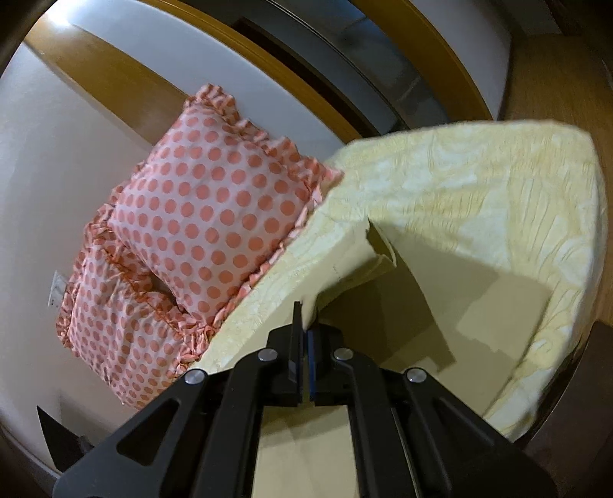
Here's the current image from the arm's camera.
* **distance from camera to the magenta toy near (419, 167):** No magenta toy in view.
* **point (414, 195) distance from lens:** 21.7 cm.
